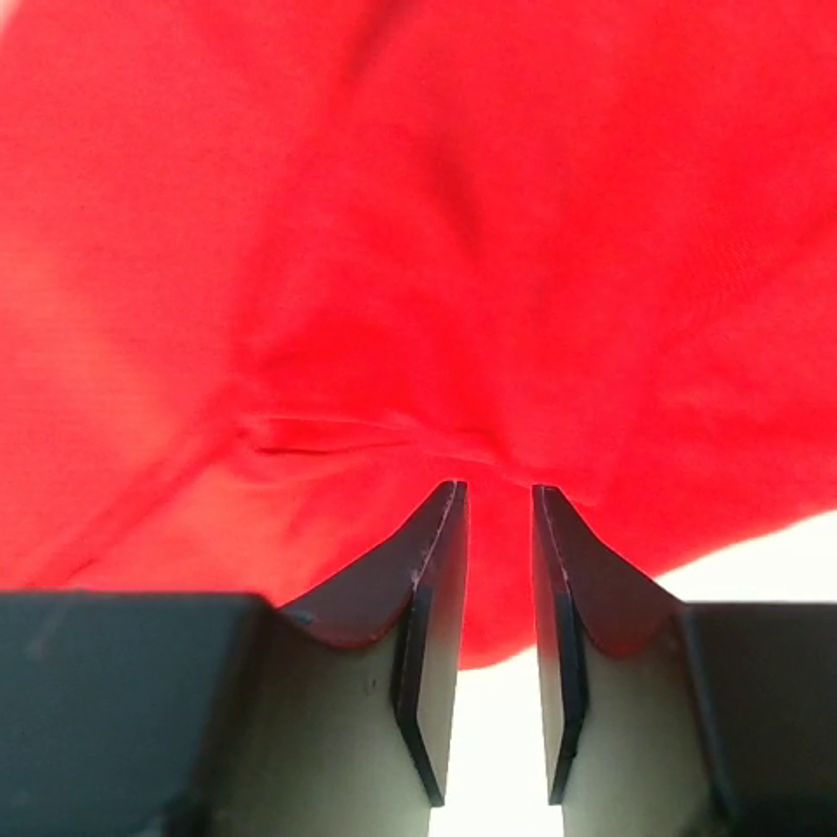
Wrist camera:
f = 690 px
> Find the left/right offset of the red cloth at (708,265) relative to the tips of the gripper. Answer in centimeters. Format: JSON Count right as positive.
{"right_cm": 5.0}
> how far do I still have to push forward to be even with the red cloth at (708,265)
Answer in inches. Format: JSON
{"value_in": 1.9}
